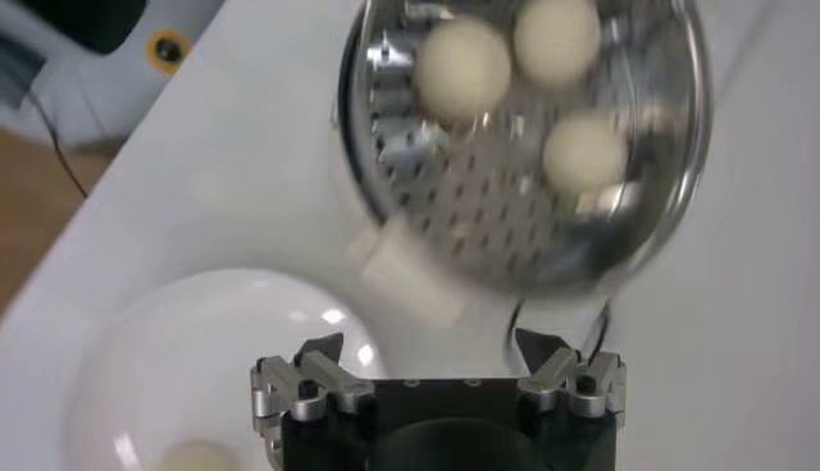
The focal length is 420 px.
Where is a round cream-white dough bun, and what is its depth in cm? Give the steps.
Pixel: (463, 72)
Opposite edges: (415, 70), (510, 70)
Apparent size = 510 - 415 = 95 px
Real size ≈ 7.3 cm
Depth = focal length * real size / apparent size = 420 * 7.3 / 95 = 32.3 cm
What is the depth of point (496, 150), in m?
0.36
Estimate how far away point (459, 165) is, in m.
0.36
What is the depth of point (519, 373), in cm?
55.4
